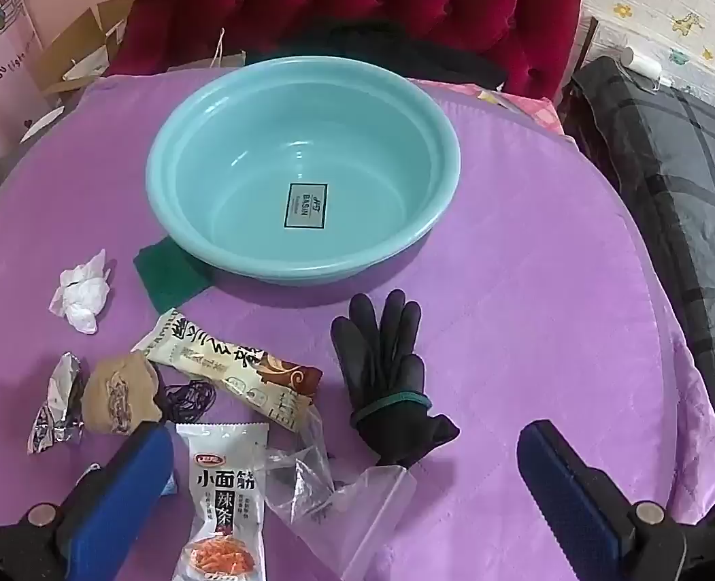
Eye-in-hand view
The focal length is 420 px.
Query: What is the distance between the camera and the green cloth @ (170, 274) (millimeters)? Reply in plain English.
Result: I'd estimate 363 mm.
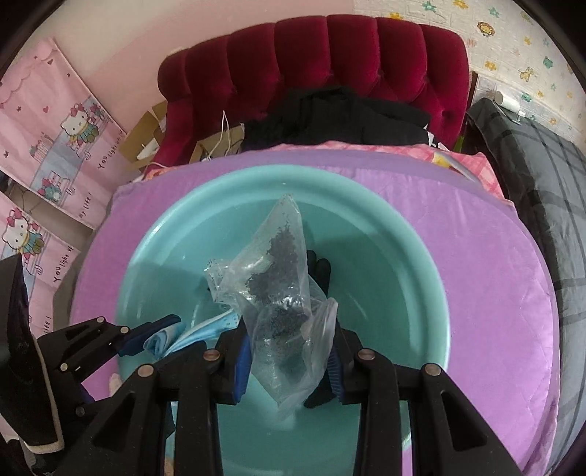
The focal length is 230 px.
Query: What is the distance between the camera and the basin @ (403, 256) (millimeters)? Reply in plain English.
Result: I'd estimate 139 mm.
